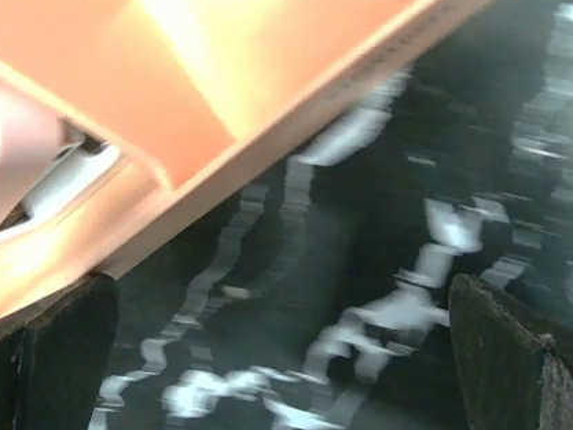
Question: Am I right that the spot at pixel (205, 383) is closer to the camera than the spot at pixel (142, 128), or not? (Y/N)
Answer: N

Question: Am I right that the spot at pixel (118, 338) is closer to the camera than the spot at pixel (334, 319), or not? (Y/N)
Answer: N

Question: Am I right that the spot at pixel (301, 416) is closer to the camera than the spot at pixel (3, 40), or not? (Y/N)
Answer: N

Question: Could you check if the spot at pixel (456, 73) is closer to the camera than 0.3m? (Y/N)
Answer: Y

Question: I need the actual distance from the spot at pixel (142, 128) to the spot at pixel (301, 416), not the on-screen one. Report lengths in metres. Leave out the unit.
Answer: 0.098

